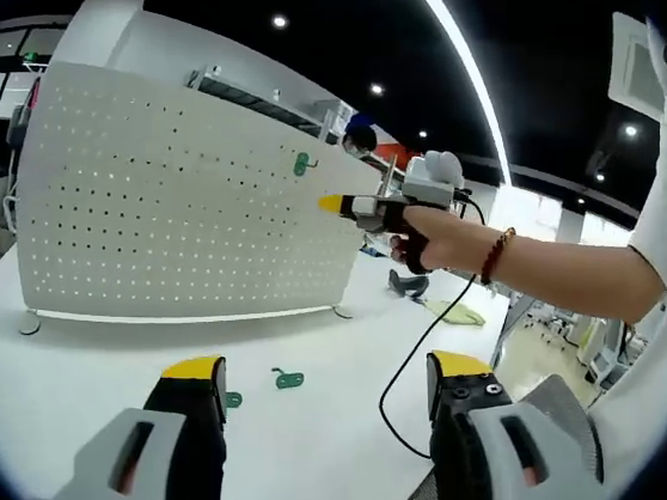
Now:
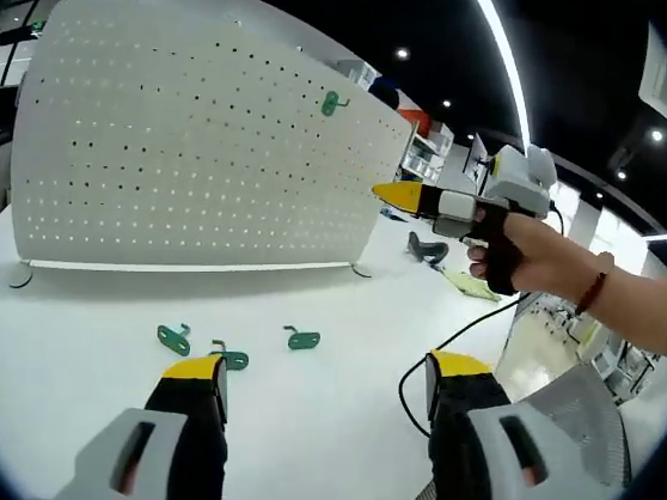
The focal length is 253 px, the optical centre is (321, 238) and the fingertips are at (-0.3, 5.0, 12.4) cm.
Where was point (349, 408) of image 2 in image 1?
[337, 438]
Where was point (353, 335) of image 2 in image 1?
[336, 373]
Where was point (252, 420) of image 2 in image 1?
[249, 450]
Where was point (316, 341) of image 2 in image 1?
[300, 380]
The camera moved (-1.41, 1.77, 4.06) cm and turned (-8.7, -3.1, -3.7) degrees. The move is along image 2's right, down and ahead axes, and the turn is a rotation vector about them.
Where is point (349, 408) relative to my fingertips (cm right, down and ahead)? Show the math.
Same point in image 1: (337, 438)
Lens distortion: too large to triangulate
Depth by eye ≈ 23.1 cm
Right of the camera ≈ 3.0 cm
Down from the camera ≈ 18.5 cm
From the fingertips = (right, down, depth) - fingertips = (3.0, 18.5, 23.1) - (-0.3, 5.0, 12.4) = (3.3, 13.5, 10.7) cm
Between the fingers? no
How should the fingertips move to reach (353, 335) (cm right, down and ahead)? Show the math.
Same point in image 1: (336, 373)
Lens distortion: significant, but it mostly cancels in the depth
With the camera's turn undone = (336, 373) rotated by (8.7, 3.1, 3.7) degrees = (341, 328)
Disparity in x = 341 - 353 = -12 px
Pixels from centre = 341 - 321 = 20 px
Depth = (focal length * move right - pixels from centre * move ahead) / disparity = (253 * (-1.41) - 20 * 4.06) / (-12) = (-356.73 - 81.2) / (-12) = -437.93 / (-12) = 36.5 cm
Right of the camera ≈ 4.8 cm
Down from the camera ≈ 14.7 cm
From the fingertips = (right, down, depth) - fingertips = (4.8, 14.7, 36.5) - (-0.3, 5.0, 12.4) = (5.1, 9.7, 24.1) cm
Between the fingers? no
